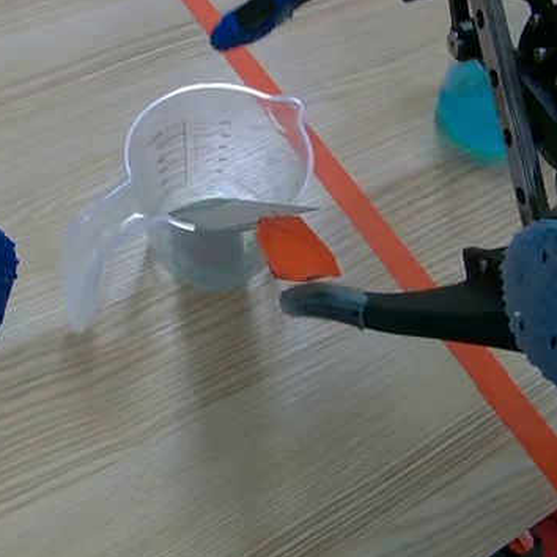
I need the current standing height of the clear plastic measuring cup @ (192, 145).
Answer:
about 8.7 centimetres
